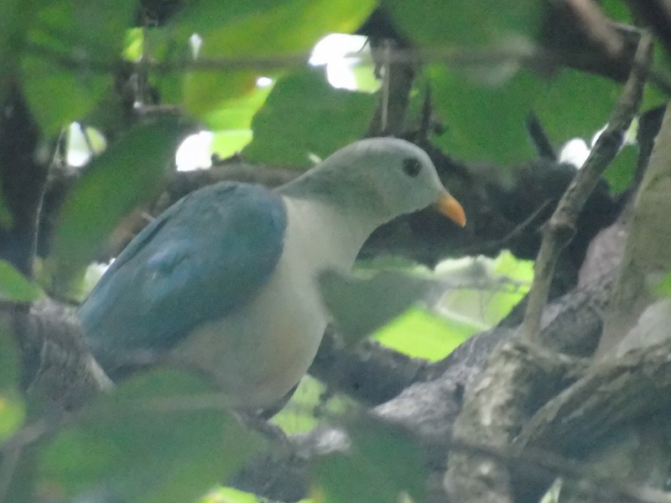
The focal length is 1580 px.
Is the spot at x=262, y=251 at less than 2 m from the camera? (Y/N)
Y
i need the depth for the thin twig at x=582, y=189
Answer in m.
~0.814 m
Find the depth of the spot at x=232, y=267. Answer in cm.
~106.5 cm
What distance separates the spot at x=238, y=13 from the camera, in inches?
~23.1 in
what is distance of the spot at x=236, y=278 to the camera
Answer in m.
~1.061 m
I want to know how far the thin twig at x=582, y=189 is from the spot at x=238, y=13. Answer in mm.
~294 mm
